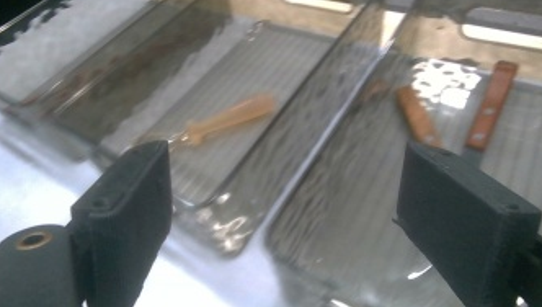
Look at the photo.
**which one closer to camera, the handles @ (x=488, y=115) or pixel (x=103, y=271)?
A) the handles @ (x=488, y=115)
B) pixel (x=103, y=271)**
B)

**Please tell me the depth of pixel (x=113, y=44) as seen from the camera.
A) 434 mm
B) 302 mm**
B)

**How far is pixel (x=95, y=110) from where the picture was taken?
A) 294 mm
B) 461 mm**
A)

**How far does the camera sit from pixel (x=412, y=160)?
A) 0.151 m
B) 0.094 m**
B)

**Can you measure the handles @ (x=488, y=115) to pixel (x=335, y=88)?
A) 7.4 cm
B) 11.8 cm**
B)

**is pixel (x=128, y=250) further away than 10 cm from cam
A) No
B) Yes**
A)

